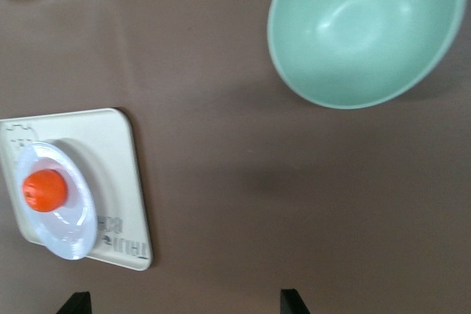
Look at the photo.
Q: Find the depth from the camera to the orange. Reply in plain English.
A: Around 21.3 inches.
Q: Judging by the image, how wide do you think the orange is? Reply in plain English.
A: Around 2.7 inches, I'd say.
